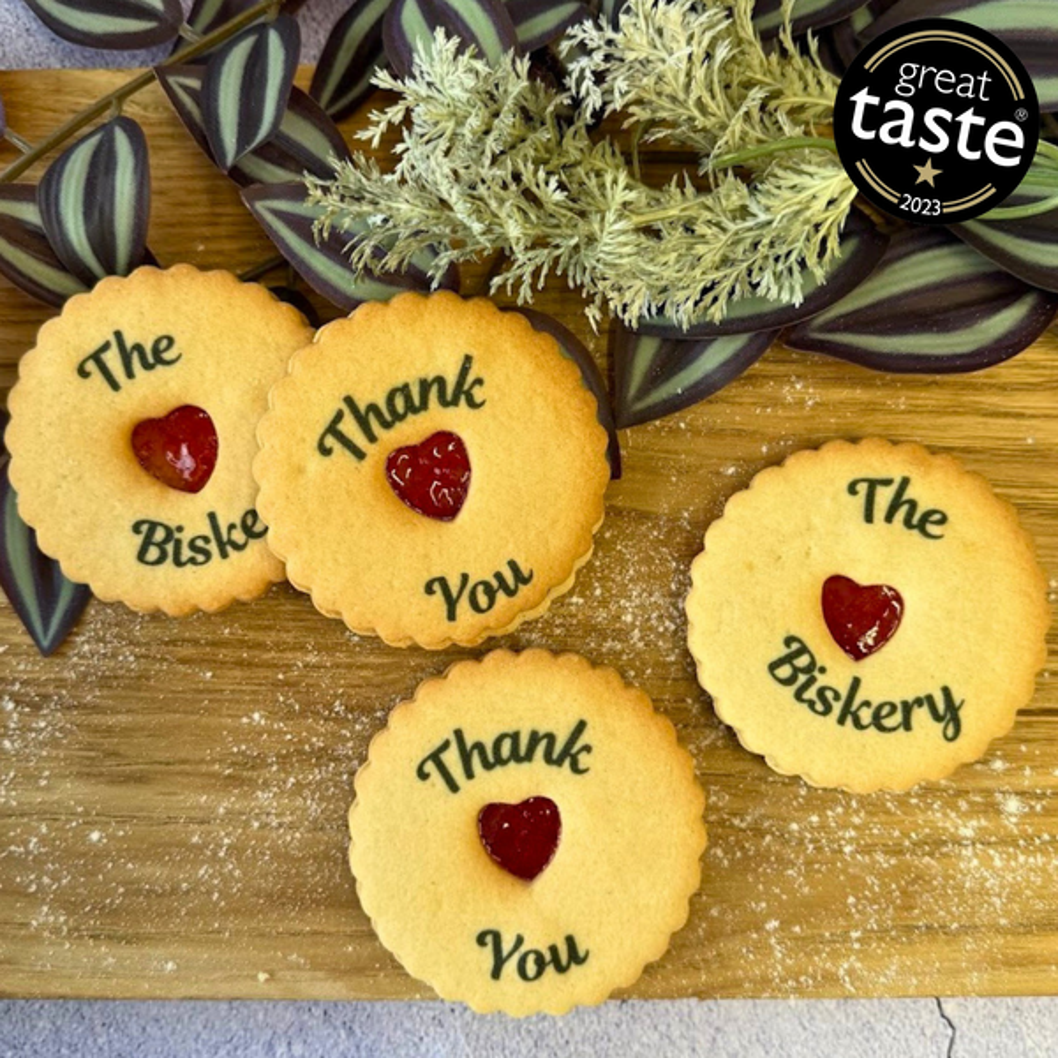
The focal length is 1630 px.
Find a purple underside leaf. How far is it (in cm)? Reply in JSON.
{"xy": [815, 293], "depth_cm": 29.0}
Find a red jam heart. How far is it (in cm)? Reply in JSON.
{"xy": [178, 448], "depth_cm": 28.8}
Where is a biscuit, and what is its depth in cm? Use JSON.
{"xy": [526, 833], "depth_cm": 29.1}
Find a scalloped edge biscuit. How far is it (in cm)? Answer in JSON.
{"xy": [505, 887], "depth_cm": 29.0}
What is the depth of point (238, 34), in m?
0.291
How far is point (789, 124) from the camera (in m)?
0.270
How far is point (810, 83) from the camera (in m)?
0.271
